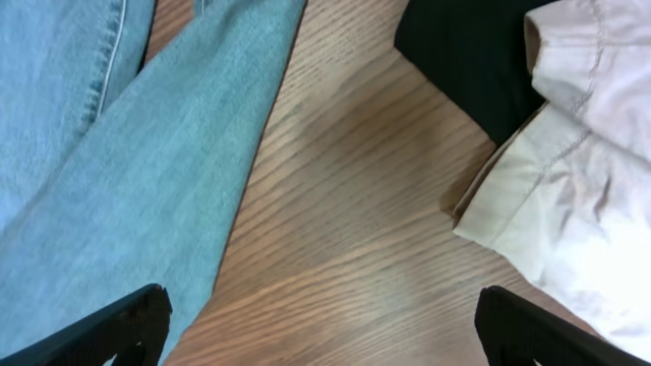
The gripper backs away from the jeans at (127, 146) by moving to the right.
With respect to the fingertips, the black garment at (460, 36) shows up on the right side of the frame.
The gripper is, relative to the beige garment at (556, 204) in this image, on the left.
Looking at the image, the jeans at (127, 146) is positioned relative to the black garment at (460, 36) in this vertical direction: down.
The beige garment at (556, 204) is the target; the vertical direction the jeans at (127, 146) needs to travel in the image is down.
